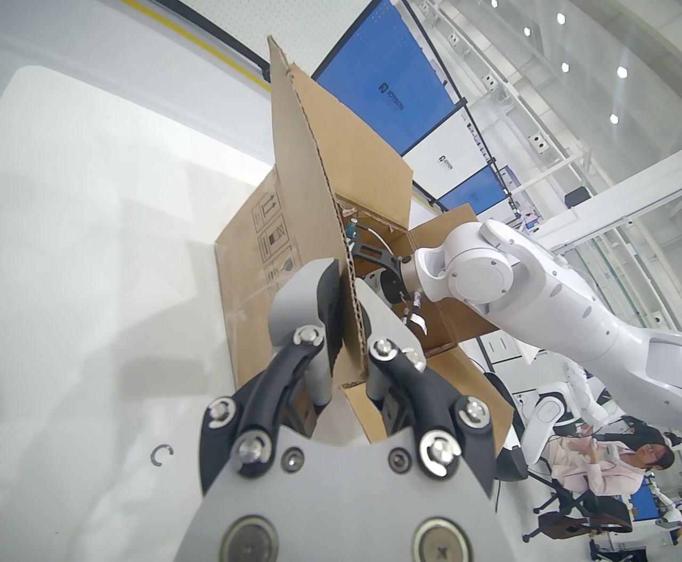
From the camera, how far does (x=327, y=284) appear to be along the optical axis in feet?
0.390

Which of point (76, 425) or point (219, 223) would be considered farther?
point (219, 223)

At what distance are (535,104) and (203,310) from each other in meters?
7.364

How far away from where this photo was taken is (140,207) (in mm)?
308

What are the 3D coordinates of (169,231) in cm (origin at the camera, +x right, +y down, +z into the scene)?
(-23.2, -6.5, 32.2)

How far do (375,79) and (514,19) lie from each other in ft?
16.282

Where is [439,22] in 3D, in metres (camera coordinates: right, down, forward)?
(1.617, -4.618, 4.207)

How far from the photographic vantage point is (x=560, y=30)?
3.942 meters

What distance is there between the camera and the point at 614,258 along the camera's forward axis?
5.029 m

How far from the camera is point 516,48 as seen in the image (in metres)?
4.796

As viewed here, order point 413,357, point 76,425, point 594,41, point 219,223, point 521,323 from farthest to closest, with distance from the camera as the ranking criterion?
1. point 594,41
2. point 219,223
3. point 521,323
4. point 76,425
5. point 413,357

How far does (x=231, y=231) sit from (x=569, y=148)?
699.8 cm

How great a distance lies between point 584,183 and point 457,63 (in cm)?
342.3

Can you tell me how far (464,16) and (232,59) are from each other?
5.301 metres

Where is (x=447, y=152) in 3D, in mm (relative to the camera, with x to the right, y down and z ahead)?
(1262, -1642, 3194)

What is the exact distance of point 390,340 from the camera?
3.67 inches

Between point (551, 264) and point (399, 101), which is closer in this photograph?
point (551, 264)

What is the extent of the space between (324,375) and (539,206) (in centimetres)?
685.3

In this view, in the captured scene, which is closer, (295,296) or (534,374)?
(295,296)

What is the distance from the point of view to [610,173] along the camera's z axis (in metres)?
4.389

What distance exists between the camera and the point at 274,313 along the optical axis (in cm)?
10.5

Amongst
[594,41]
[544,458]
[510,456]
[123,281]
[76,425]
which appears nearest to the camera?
[76,425]

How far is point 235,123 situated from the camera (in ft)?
4.903
